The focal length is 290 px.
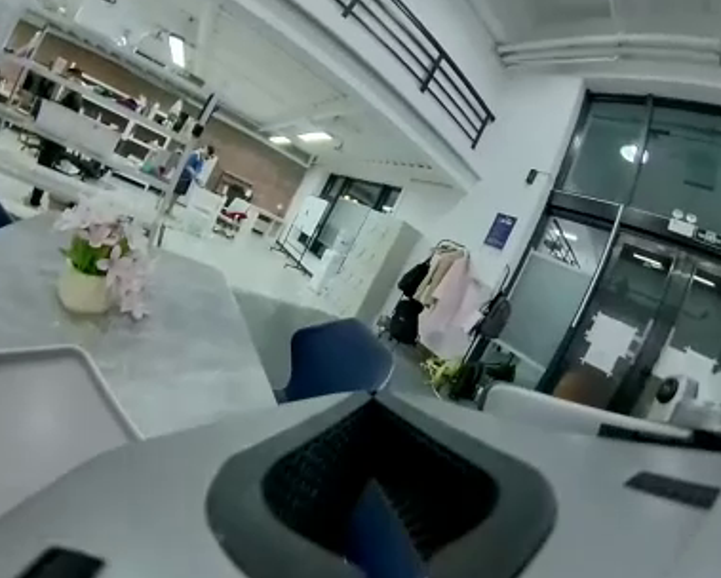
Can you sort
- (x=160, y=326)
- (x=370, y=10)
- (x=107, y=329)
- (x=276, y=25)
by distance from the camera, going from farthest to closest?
1. (x=370, y=10)
2. (x=276, y=25)
3. (x=160, y=326)
4. (x=107, y=329)

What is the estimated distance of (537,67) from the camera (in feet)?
10.813

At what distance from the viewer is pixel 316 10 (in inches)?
70.74

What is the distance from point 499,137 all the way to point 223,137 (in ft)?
16.472

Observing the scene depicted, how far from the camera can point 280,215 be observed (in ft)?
20.332

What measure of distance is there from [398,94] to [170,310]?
10.062 ft

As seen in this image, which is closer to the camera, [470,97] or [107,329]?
[107,329]

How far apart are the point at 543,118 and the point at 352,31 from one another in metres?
2.863

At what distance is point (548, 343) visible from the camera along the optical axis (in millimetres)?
3018

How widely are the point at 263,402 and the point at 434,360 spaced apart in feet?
10.288

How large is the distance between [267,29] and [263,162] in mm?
3809

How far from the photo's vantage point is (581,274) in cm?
291.3

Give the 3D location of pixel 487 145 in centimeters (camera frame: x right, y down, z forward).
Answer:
(194.0, -215.1, 379.8)

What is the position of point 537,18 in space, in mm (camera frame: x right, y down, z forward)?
(2865, -4288, 2965)

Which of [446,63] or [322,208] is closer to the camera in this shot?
[446,63]

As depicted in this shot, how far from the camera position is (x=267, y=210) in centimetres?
599.8

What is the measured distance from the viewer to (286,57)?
2699 mm

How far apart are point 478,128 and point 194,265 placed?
14.538 feet

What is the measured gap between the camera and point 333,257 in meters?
5.347

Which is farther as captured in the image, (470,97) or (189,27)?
(470,97)

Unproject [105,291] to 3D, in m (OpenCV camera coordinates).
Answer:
(-0.462, 0.017, 0.428)

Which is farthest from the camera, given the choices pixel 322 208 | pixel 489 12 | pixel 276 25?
pixel 322 208

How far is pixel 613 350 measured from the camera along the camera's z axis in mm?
2449
